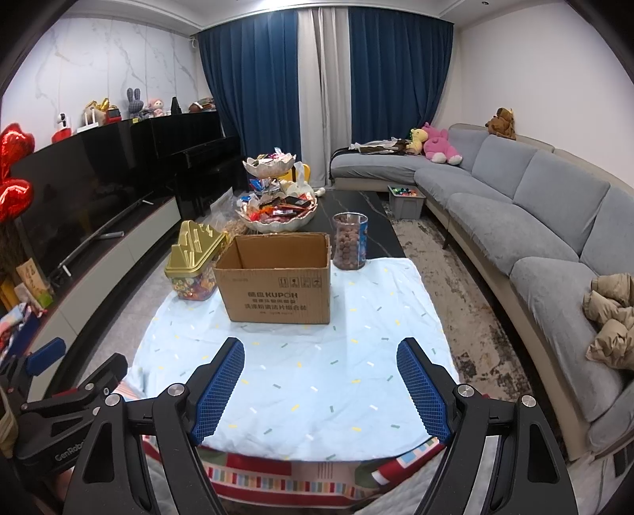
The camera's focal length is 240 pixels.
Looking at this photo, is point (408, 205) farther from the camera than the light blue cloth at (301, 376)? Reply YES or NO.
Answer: YES
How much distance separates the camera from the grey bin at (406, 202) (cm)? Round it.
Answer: approximately 183 cm
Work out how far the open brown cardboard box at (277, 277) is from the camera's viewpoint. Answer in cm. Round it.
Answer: approximately 46 cm
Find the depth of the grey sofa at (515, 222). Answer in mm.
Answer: approximately 909 mm
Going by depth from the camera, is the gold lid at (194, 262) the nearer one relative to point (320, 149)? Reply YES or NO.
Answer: YES
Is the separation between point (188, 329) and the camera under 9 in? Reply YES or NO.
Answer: NO
